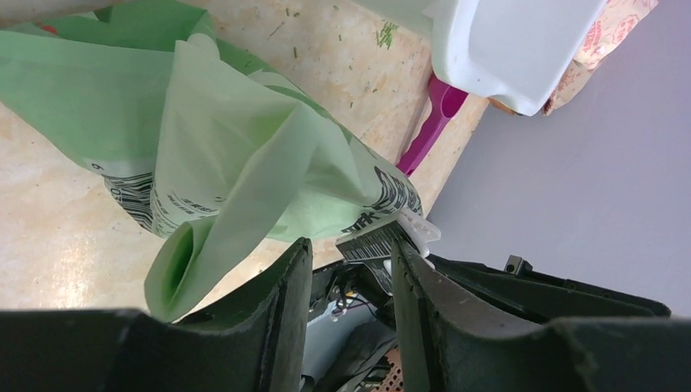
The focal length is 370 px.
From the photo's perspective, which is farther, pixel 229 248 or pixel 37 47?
pixel 37 47

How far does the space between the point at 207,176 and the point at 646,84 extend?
83.9 cm

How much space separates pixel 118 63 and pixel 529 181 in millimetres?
814

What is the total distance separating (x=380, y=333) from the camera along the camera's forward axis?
845 millimetres

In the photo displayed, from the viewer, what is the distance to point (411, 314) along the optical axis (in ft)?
0.313

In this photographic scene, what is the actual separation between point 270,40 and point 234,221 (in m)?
0.203

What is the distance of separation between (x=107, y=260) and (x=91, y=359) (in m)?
0.280

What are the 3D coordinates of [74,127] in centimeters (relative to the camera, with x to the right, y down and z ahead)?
(-11.9, -3.0, 16.3)

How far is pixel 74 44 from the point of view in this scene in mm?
149

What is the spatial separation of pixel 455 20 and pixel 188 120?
0.362ft

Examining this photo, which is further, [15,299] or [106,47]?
[15,299]

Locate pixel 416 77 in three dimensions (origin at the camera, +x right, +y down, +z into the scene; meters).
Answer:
(0.090, -0.150, 0.465)

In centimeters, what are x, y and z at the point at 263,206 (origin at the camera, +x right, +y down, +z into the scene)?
(-2.4, 0.3, 10.7)

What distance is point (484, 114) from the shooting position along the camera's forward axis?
0.834 metres

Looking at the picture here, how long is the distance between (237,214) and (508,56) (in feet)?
1.280

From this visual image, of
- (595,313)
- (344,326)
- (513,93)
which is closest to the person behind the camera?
(595,313)

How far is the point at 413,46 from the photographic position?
0.419m

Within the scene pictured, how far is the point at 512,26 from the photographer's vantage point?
39.4 cm

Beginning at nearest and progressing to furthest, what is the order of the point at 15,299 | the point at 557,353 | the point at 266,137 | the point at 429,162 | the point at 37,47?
the point at 557,353 → the point at 266,137 → the point at 37,47 → the point at 15,299 → the point at 429,162

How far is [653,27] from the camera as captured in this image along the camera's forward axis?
0.659 metres

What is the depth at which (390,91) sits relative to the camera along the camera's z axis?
0.436 meters

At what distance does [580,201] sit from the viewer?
745mm

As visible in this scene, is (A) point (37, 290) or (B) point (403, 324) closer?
(B) point (403, 324)
